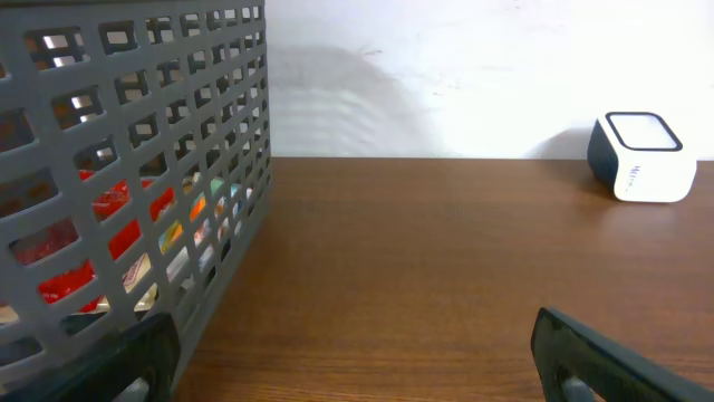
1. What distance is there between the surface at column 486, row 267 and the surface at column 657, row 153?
About 28.9 centimetres, straight-line.
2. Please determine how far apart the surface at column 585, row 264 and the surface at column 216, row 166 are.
I'd say 37.2 centimetres.
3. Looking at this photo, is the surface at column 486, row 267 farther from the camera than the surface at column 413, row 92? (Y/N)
N.
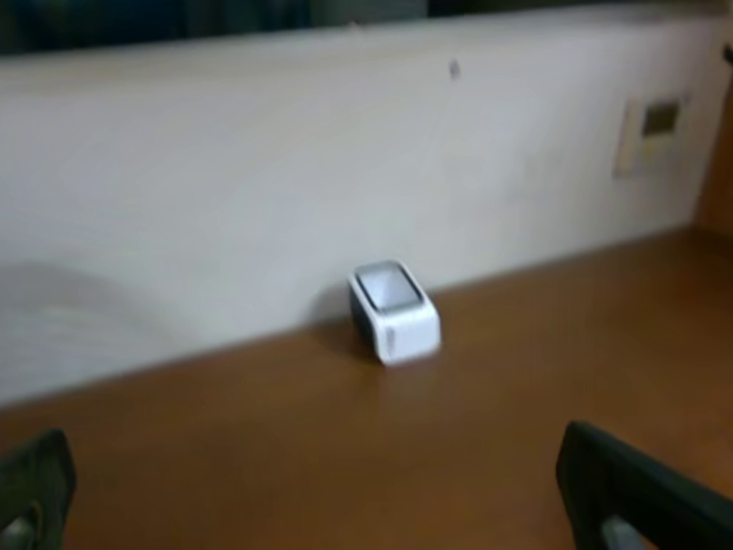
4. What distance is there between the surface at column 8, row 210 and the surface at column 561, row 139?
About 78.3 centimetres, straight-line.
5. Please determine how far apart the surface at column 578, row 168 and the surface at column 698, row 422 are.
I'd say 45.4 centimetres.
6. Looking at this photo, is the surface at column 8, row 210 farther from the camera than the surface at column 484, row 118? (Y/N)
N.
